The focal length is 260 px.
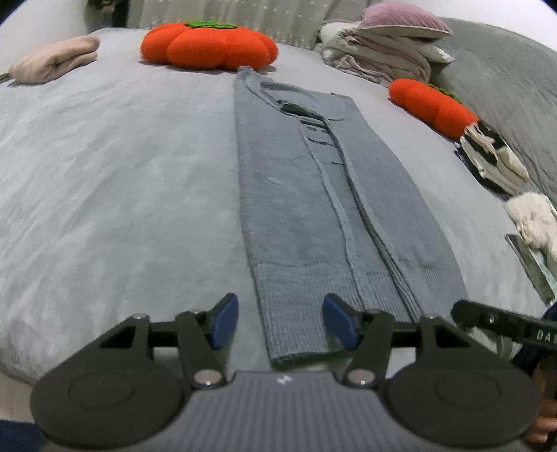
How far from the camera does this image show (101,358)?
5.6 centimetres

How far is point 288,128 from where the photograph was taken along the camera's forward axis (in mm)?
337

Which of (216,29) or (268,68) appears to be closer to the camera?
(216,29)

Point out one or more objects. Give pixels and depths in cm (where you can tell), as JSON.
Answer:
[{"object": "grey-blue knit cardigan", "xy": [296, 194], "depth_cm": 23.9}, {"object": "grey bed cover", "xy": [104, 173], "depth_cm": 20.0}, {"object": "folded beige garment", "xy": [56, 58]}]

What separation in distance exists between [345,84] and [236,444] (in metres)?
0.92

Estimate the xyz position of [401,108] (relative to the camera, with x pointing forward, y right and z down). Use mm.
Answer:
(744, 399, -449)

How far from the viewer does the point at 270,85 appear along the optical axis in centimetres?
44.1

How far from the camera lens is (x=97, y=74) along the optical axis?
383mm

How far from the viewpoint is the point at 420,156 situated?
45.7 centimetres

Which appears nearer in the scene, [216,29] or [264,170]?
[264,170]

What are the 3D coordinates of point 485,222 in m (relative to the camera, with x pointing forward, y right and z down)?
(0.368, 0.365, -0.031)

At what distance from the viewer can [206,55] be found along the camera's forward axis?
45.2 centimetres

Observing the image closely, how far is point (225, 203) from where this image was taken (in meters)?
0.22

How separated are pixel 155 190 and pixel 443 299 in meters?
0.28

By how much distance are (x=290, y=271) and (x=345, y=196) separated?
12.6 centimetres

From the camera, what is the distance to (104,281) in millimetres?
139

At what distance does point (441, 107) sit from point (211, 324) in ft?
2.86

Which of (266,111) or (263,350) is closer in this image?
(263,350)
